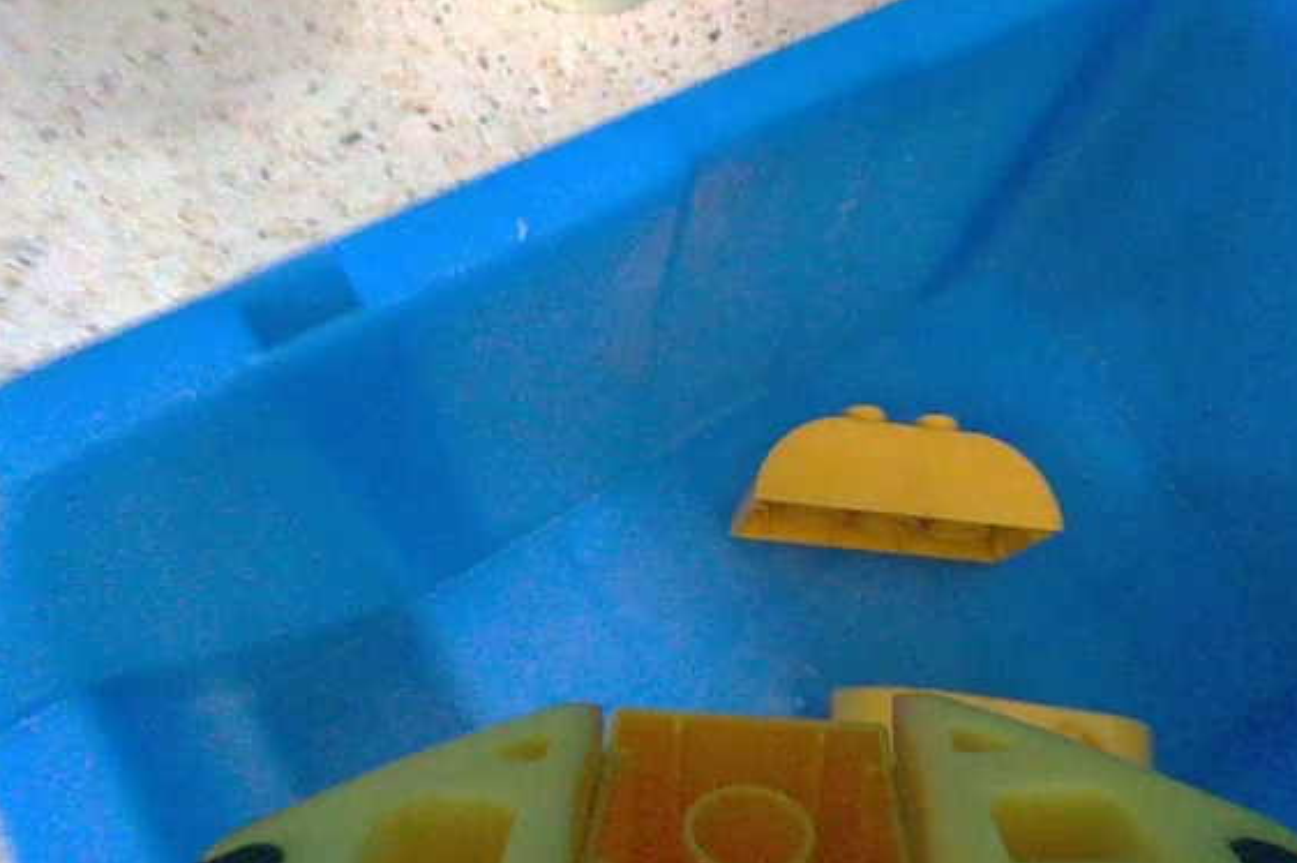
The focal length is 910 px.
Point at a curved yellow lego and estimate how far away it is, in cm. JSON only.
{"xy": [898, 483], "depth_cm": 18.4}
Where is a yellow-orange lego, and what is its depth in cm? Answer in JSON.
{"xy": [751, 813], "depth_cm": 7.5}
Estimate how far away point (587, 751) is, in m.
0.078
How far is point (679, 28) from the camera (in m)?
0.263
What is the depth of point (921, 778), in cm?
7.2
